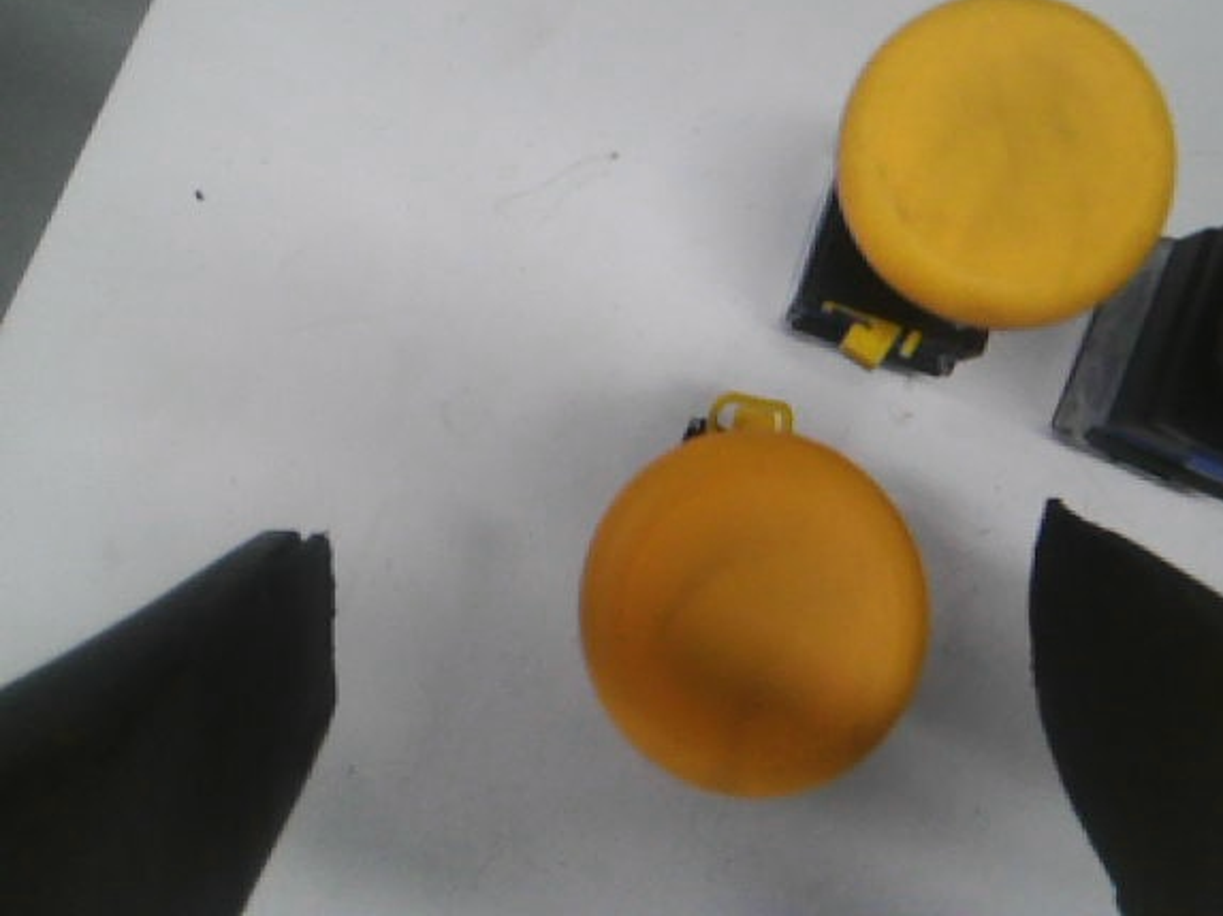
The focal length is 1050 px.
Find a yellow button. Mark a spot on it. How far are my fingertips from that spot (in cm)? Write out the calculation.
Where the fingertips would meet: pixel (681, 659), depth ≈ 11.6 cm
Yellow button: pixel (1008, 141), depth ≈ 11.8 cm
Forward = object depth - fingertip depth = 11.8 - 11.6 = 0.2 cm
Right of the fingertips ≈ 3.7 cm
Down from the fingertips ≈ -5.7 cm
Distance = √(forward² + right² + down²) = √(0.2² + 3.7² + (-5.7)²) = 6.8 cm
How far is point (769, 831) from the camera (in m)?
0.182
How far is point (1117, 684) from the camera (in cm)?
10.0
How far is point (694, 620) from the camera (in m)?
0.113
